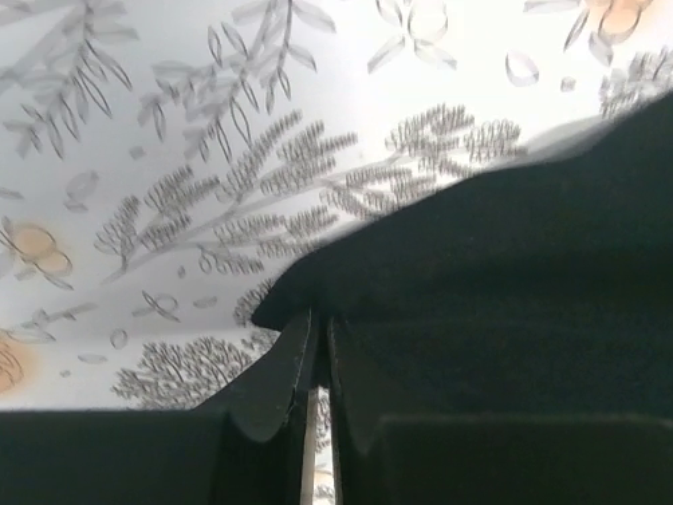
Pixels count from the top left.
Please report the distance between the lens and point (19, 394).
about 0.159 metres

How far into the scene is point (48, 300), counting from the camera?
about 0.140 metres

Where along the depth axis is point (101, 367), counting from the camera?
about 0.156 metres

